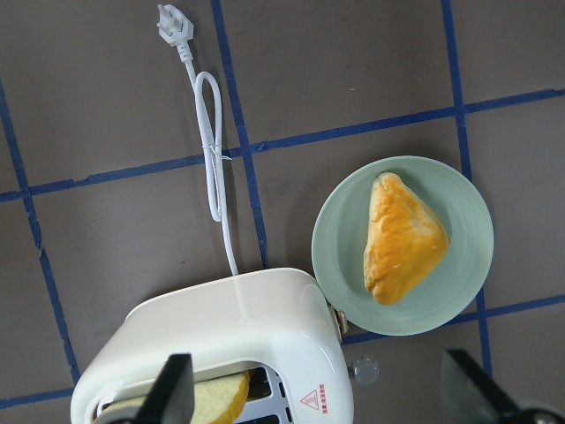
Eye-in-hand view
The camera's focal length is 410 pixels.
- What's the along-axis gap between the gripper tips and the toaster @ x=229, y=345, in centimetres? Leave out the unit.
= 15.0
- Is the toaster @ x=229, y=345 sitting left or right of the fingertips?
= left
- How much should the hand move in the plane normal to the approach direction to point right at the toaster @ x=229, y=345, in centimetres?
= left: 5.5, then down: 5.8
